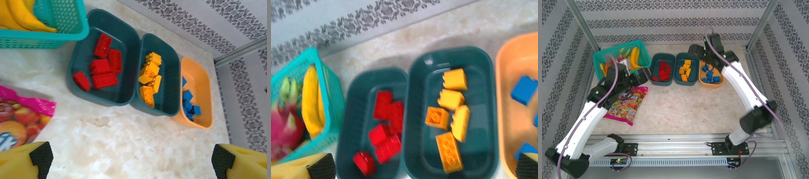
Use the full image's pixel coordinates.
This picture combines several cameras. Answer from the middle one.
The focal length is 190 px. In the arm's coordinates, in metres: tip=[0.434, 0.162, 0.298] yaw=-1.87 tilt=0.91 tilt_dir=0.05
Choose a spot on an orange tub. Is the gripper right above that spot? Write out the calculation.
Orange tub: at (531, 54)
Where the gripper would land: (490, 164)
Offset right in the picture ≈ 0.101 m
Offset up in the picture ≈ 0.191 m
Picture right, in the arm's axes = (cos(yaw), sin(yaw)) = (cos(-1.87), sin(-1.87)) = (-0.295, -0.956)
Picture up, in the arm's axes = (-sin(yaw), cos(yaw)) = (0.956, -0.295)
Move = offset right × picture right + offset up × picture up = 0.101 × (-0.295, -0.956) + 0.191 × (0.956, -0.295) = (0.153, -0.153) m
Goal = tip + move = (0.434, 0.162) + (0.153, -0.153) = (0.587, 0.009) m
Distance to move = √(0.153² + (-0.153)²) = 0.216 m
Lined up (within 0.02 m)? 0.216 ≥ 0.02, so no
